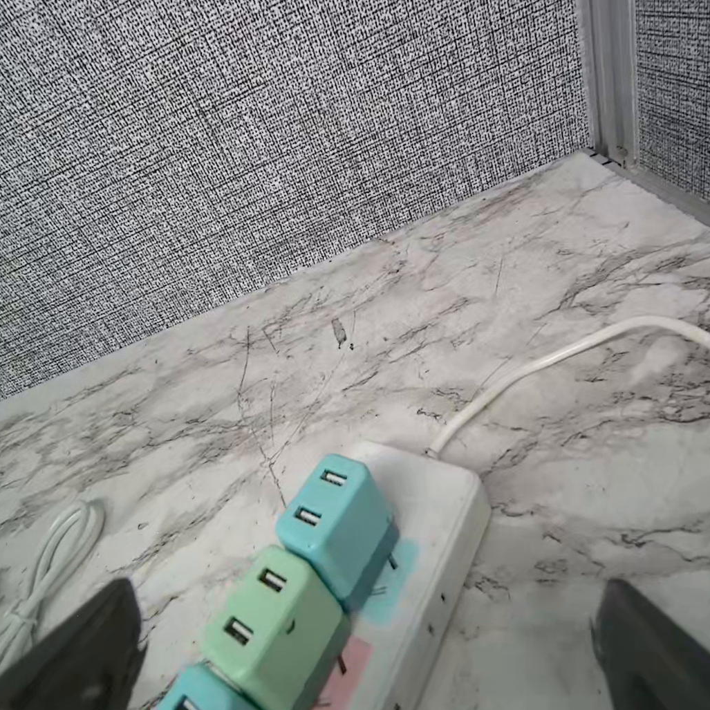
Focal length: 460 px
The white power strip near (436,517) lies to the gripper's right.
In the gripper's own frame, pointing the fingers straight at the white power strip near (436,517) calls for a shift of 28 mm right and 76 mm down.
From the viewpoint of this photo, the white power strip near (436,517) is 218 mm away.
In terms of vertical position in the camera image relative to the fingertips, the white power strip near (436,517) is further up.
